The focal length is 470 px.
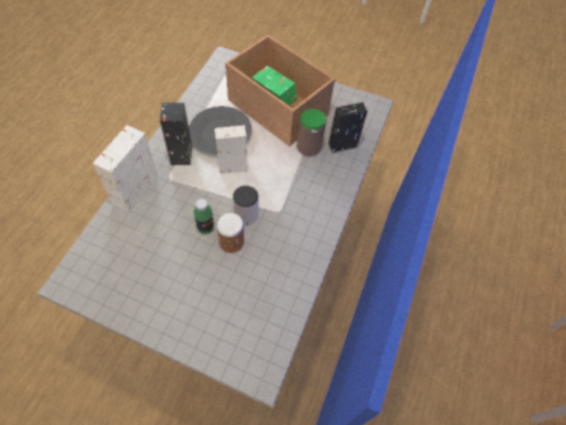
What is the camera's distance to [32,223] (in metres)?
2.070

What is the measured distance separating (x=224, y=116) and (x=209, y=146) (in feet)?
0.463

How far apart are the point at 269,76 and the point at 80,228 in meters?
1.153

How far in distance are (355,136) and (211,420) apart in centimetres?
111.9

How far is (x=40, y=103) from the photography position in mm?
2433

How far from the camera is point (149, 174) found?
1.422 metres

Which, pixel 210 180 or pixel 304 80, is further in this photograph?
pixel 304 80

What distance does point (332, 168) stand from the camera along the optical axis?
1526 millimetres

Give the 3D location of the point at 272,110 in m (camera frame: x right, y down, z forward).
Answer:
(-0.033, -0.327, 1.488)

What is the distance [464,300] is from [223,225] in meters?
1.205

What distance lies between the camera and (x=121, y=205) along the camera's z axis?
1.387 metres

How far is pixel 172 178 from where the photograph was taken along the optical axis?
4.833ft

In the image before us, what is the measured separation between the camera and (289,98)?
4.879ft

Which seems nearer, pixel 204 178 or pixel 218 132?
pixel 218 132

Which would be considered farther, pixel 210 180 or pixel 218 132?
pixel 210 180

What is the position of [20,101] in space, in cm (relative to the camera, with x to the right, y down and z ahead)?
(-140.5, -59.8, 243.6)

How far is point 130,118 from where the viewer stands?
240.8 cm
